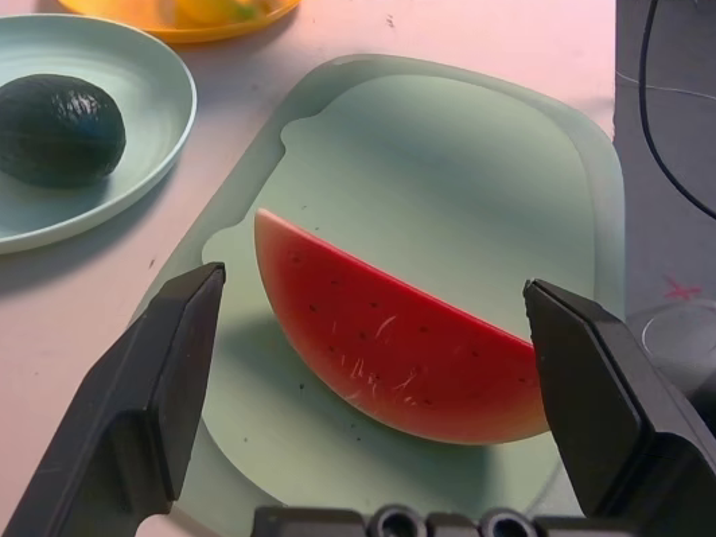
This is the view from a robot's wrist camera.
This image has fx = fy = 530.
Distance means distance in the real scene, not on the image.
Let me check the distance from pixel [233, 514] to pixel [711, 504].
Close to 5.7 inches.
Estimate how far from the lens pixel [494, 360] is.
The depth is 6.1 inches.
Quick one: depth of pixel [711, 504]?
2.9 inches, roughly.
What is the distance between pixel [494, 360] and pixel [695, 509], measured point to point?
About 3.1 inches.
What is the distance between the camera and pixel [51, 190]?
Close to 10.1 inches.
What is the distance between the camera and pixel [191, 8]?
Its depth is about 14.4 inches.
